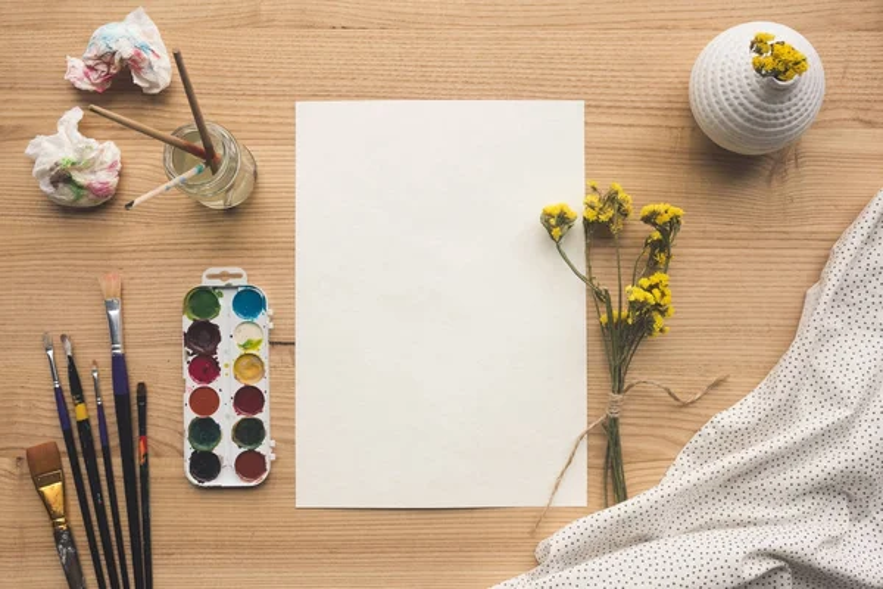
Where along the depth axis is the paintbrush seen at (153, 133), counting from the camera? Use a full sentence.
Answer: The distance between the lens and the paintbrush seen at (153, 133) is 71.8 centimeters.
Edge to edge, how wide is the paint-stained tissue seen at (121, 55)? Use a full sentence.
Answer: The real-world width of the paint-stained tissue seen at (121, 55) is close to 7.2 centimeters.
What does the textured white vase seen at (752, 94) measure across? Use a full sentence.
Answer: The textured white vase seen at (752, 94) measures 9.3 centimeters across.
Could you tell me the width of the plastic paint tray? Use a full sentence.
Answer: The width of the plastic paint tray is 6.3 centimeters.
